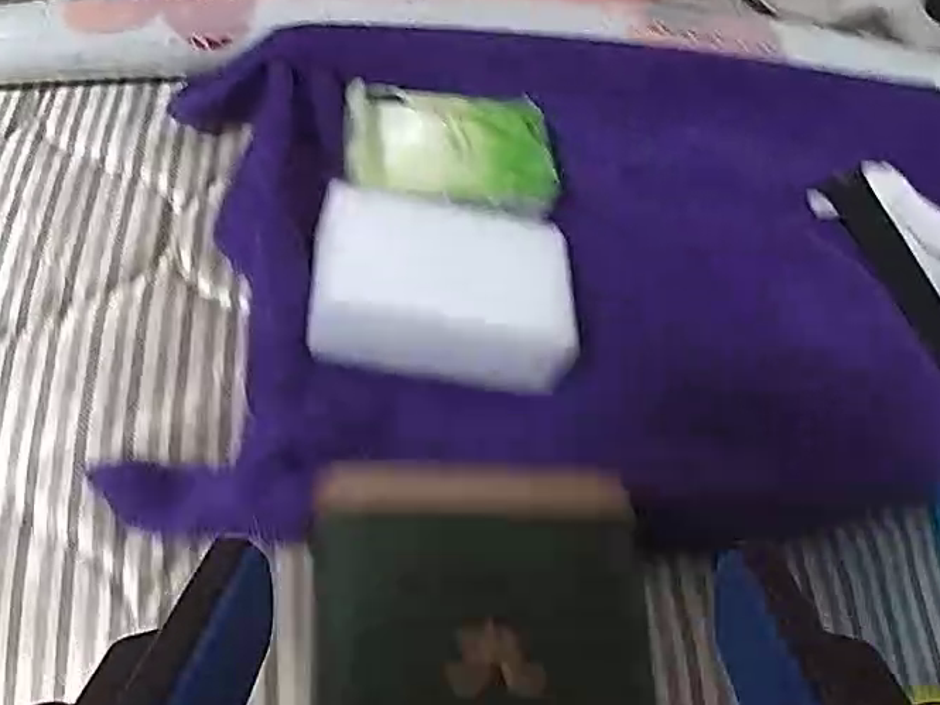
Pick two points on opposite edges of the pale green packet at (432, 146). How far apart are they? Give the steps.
Actual size: about 7.8 cm
Edges: (345, 137), (553, 159)
Size in pixels = sqrt((553 - 345)^2 + (159 - 137)^2) = 209 px
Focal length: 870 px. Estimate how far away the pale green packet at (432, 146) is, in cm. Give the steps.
Distance = focal length * actual size / size in pixels = 870 * 7.8 / 209 = 32.5 cm
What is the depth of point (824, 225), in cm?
36.5
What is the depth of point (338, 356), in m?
0.26
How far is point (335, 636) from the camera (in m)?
0.18
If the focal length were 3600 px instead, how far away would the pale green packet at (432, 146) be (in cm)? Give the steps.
Distance = focal length * actual size / size in pixels = 3600 * 7.8 / 209 = 134.4 cm
